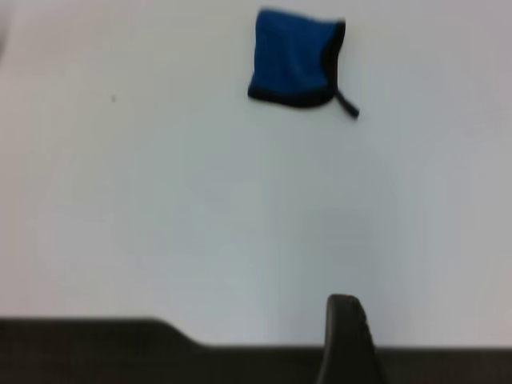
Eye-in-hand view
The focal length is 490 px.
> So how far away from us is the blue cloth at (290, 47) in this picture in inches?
About 22.4 inches
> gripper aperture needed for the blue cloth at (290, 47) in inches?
About 3.0 inches
